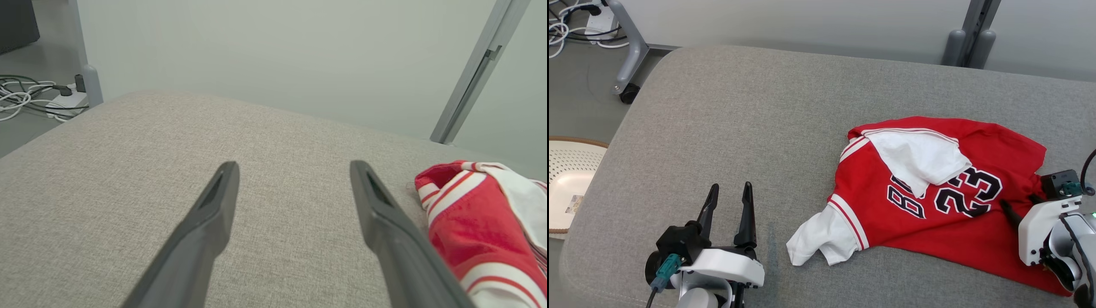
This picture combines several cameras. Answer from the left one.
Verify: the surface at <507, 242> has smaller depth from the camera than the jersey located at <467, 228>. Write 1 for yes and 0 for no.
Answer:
1
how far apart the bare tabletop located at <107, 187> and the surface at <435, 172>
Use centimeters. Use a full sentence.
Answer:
The direct distance between the bare tabletop located at <107, 187> and the surface at <435, 172> works out to 31.0 cm.
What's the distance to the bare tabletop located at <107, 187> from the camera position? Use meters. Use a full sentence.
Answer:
The z-distance from the camera to the bare tabletop located at <107, 187> is 0.264 m.
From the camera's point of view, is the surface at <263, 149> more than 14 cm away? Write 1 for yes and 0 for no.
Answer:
1
